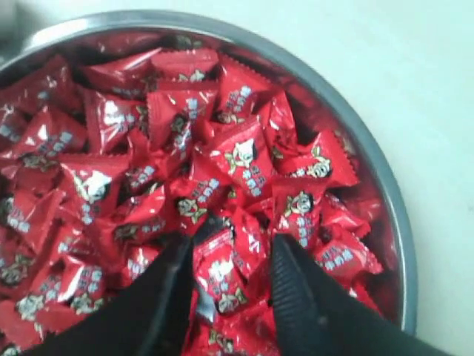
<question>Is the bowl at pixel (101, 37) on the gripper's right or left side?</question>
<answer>left</answer>
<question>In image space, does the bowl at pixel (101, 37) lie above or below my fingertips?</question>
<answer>above</answer>
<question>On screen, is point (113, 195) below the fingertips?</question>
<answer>no</answer>
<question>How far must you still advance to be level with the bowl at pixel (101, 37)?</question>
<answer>7.4 cm</answer>
